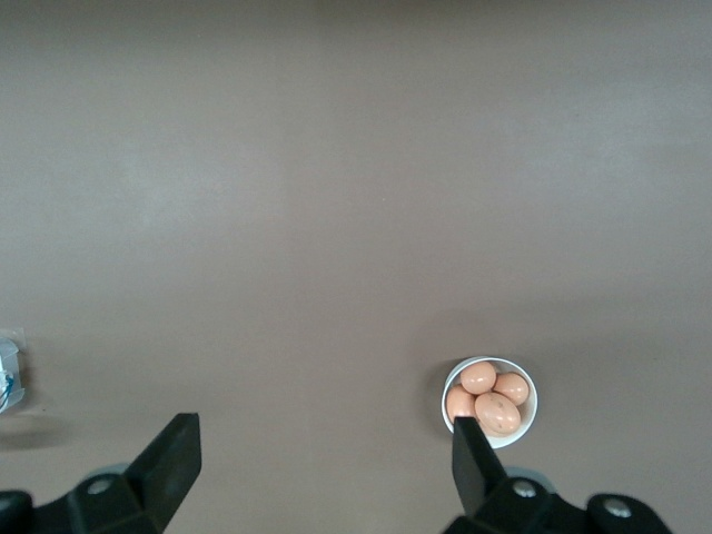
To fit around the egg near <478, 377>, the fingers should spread 0.048 m.
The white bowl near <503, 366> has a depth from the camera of 0.552 m.
